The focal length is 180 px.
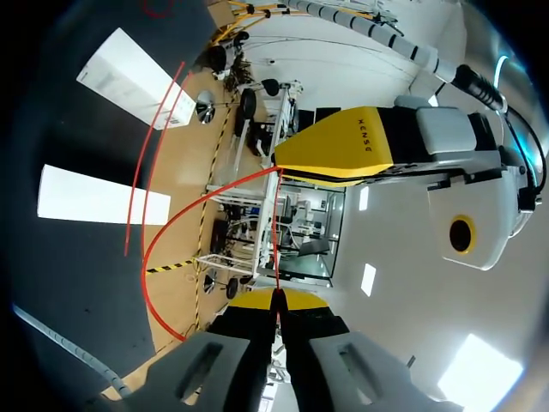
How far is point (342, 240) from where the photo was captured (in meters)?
5.580

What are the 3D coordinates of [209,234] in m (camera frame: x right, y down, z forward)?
(-0.873, 0.311, 2.149)

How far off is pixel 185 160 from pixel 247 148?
1645mm

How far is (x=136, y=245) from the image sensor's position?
0.339m

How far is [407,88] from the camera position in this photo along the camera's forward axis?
73.43 inches

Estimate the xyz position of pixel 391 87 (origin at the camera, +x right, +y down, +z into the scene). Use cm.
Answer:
(183.2, -198.7, 201.2)

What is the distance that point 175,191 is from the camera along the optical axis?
1431 mm

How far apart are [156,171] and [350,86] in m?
3.000

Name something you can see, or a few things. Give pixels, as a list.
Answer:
- red tape (274, 232)

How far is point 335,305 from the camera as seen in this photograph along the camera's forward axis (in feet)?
13.589

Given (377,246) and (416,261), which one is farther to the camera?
(377,246)

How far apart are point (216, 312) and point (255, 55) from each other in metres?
4.000

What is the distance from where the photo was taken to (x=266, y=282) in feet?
14.631

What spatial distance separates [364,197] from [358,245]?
121.3 cm

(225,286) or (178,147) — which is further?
(225,286)

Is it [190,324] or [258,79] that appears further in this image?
[258,79]

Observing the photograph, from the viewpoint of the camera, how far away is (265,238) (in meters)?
1.765

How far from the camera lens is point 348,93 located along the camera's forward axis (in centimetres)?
250.5
